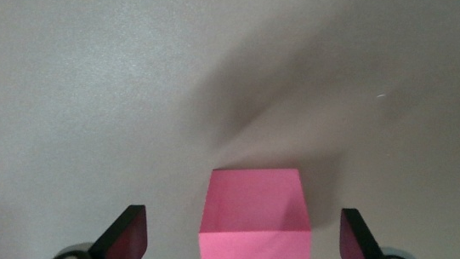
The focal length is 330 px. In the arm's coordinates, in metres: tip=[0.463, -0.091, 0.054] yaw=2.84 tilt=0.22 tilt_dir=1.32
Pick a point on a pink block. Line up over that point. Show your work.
Pink block: at (255, 241)
Where the gripper would land: (248, 162)
Offset right in the picture ≈ 0.006 m
Offset up in the picture ≈ -0.015 m
Picture right, in the arm's axes = (cos(yaw), sin(yaw)) = (cos(2.84), sin(2.84)) = (-0.955, 0.297)
Picture up, in the arm's axes = (-sin(yaw), cos(yaw)) = (-0.297, -0.955)
Move = offset right × picture right + offset up × picture up = 0.006 × (-0.955, 0.297) + (-0.015) × (-0.297, -0.955) = (-0.001, 0.016) m
Goal = tip + move = (0.463, -0.091) + (-0.001, 0.016) = (0.462, -0.075) m
Distance to move = √((-0.001)² + 0.016²) = 0.016 m
Lined up before moving (within 0.02 m)? 0.016 < 0.02, so yes
